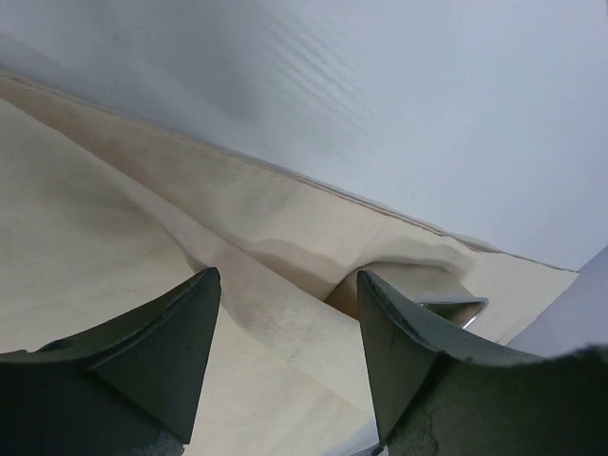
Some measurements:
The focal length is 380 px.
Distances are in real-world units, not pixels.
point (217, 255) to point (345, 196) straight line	7.7 cm
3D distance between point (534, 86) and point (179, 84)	20.9 cm
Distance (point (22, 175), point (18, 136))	1.4 cm
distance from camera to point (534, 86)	22.1 cm
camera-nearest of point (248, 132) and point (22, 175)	point (22, 175)
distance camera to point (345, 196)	20.3 cm
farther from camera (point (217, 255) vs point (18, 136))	point (217, 255)
